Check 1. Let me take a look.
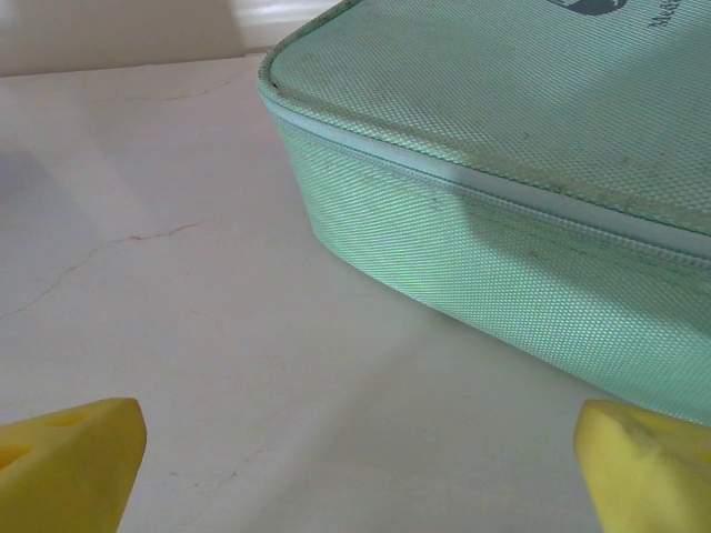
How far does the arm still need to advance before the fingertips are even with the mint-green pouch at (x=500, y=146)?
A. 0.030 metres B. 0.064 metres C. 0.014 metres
B. 0.064 metres
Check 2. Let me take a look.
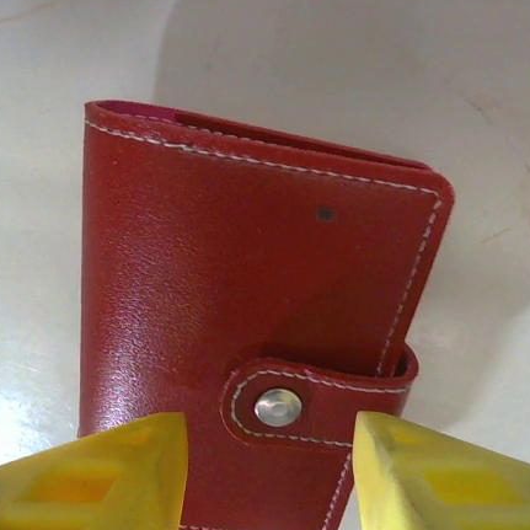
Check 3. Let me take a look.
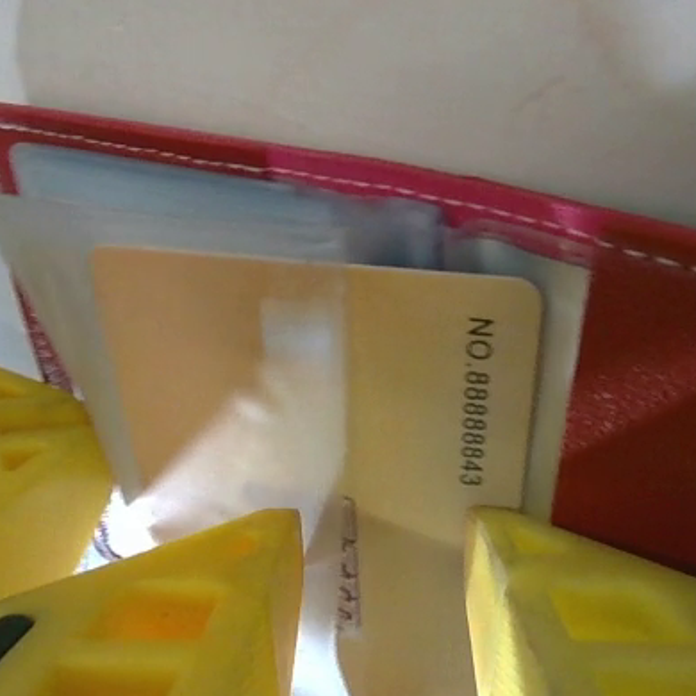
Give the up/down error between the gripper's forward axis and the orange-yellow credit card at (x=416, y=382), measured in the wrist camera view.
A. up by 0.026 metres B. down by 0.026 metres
A. up by 0.026 metres
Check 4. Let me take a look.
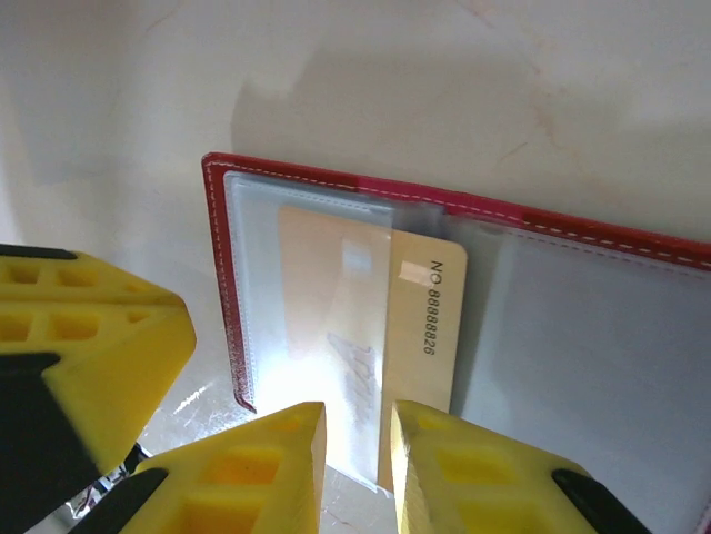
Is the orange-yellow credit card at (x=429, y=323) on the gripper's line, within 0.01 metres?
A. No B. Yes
A. No
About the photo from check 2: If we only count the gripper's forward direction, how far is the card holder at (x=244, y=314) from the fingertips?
0.015 metres
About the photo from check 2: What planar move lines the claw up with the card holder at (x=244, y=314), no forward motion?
left by 0.006 metres / up by 0.019 metres
